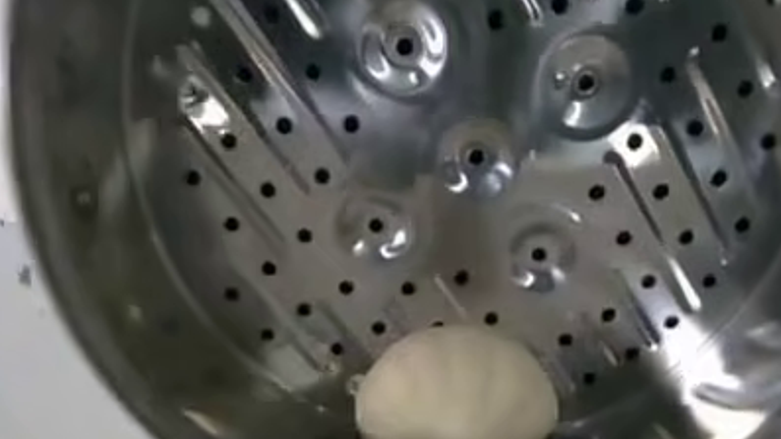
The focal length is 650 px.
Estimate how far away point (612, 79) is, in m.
0.254
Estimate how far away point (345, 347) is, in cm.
30.2
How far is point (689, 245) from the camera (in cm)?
28.2
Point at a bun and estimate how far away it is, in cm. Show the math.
Position in the image: (453, 416)
Endpoints: (355, 416), (557, 416)
Size in pixels = 557 − 355 = 202 px
Physical size ≈ 7.3 cm
Depth = focal length × physical size ÷ size in pixels = 650 × 7.3 ÷ 202 = 23.5 cm
